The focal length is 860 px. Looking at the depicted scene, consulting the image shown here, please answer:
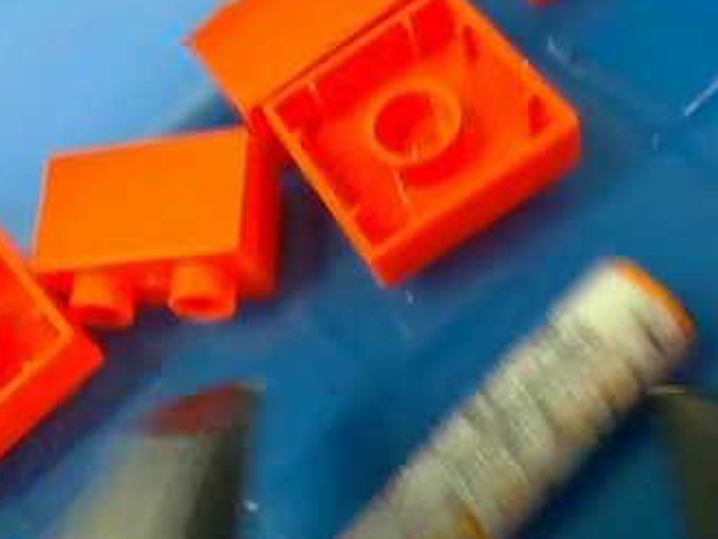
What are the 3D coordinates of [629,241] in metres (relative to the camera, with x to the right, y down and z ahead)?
(0.038, -0.004, 0.122)

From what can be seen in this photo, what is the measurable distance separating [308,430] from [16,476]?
4.7 centimetres

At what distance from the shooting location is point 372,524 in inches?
3.99

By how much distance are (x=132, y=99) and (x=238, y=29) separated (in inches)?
0.99

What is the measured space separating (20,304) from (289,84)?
0.052 meters

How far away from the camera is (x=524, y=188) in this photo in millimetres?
122

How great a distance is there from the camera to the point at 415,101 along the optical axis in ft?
0.408

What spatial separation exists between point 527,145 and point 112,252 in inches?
2.34

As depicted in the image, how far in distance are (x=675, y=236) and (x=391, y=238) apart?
0.129 ft

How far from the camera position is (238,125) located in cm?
14.1

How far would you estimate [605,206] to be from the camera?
0.412 feet

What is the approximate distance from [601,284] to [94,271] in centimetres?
7.0

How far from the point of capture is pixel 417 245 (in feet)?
0.387

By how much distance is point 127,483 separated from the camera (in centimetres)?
7.1

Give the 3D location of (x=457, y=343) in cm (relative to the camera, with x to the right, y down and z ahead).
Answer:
(1.4, 1.1, 12.1)

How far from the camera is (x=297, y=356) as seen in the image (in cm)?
12.6

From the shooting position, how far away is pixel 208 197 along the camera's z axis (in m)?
0.123

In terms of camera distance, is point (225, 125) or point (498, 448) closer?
point (498, 448)

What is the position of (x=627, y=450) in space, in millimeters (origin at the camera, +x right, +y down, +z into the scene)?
(34, 23, 109)
